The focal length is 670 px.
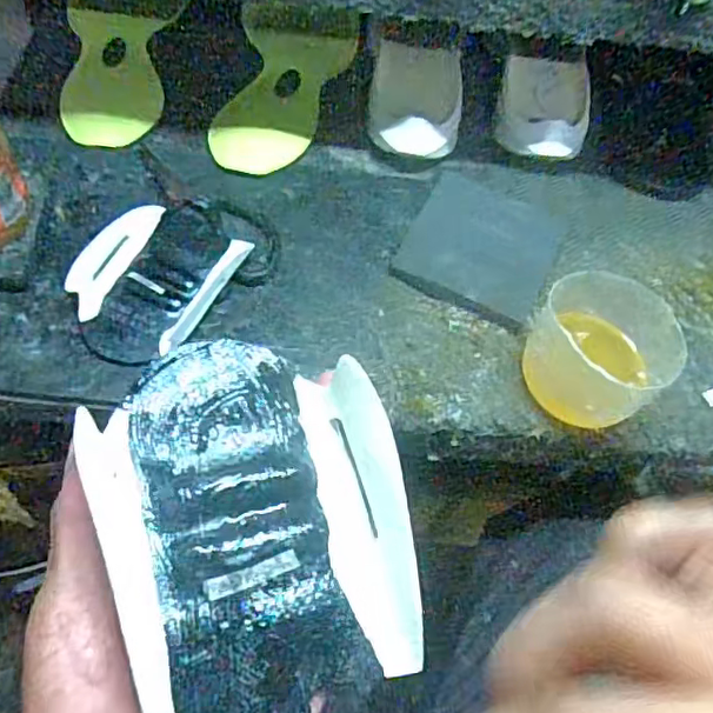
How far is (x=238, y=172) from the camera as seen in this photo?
0.605m

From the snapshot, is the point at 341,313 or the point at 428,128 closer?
the point at 341,313

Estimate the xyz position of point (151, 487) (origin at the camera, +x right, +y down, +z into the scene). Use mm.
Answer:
(-71, 45, 230)

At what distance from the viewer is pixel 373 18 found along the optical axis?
648mm

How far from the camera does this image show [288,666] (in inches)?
8.54

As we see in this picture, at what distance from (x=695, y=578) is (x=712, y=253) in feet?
1.663

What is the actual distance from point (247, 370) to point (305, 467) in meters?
0.045

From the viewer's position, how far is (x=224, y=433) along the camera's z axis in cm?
24.5

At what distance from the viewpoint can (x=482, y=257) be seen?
0.562 metres

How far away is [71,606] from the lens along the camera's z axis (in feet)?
0.678

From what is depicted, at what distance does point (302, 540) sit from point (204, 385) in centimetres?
6.9

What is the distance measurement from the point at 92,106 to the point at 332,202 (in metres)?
0.255

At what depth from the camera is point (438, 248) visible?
0.567 metres

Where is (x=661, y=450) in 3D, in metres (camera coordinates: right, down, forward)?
(0.228, 0.070, 0.496)

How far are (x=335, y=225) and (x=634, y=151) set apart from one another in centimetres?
27.5

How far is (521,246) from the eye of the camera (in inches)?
22.25

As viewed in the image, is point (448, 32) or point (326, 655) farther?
point (448, 32)

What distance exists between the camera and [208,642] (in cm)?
21.3

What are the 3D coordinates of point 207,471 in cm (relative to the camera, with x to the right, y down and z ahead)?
(-5.3, 4.1, 23.6)

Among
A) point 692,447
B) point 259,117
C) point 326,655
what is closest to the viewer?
point 326,655

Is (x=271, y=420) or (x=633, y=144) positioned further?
(x=633, y=144)

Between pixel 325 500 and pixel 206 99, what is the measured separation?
524mm

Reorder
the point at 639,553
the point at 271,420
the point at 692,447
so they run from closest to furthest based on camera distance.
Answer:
1. the point at 639,553
2. the point at 271,420
3. the point at 692,447
